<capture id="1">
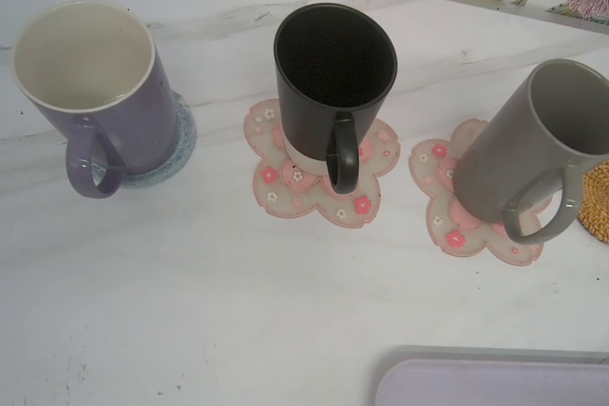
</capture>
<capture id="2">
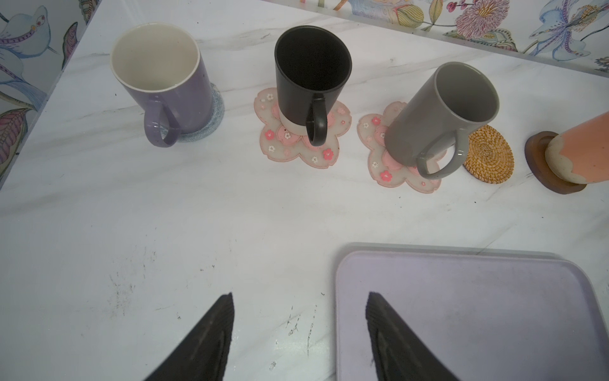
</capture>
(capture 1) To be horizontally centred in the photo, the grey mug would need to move left.
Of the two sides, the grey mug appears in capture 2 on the right.
